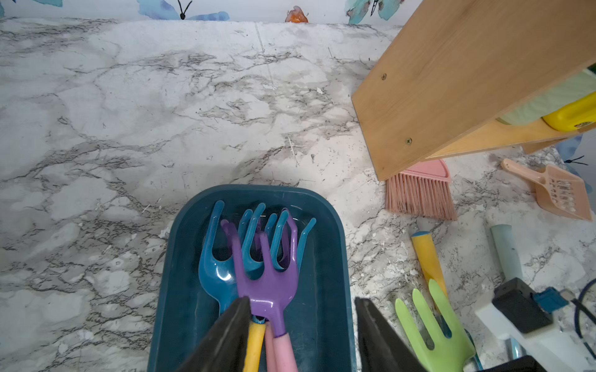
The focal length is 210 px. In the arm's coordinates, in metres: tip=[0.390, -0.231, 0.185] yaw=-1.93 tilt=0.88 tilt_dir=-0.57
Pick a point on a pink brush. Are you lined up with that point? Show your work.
Pink brush: at (419, 195)
Spot straight below the gripper: (270, 292)
Gap right in the image ~ 0.230 m
Gap up in the image ~ 0.126 m
Image right, in the arm's axes = (cos(yaw), sin(yaw)) = (cos(-1.93), sin(-1.93)) = (-0.352, -0.936)
Image up, in the arm's axes = (-sin(yaw), cos(yaw)) = (0.936, -0.352)
Move = gap right * image right + gap up * image up = 0.230 * (-0.352, -0.936) + 0.126 * (0.936, -0.352) = (0.037, -0.260) m
Goal = tip + move = (0.390, -0.231) + (0.037, -0.260) = (0.427, -0.491) m
Length of the move = sqrt(0.037**2 + (-0.260)**2) = 0.263 m
Lined up (within 0.02 m)? 0.263 >= 0.02, so no
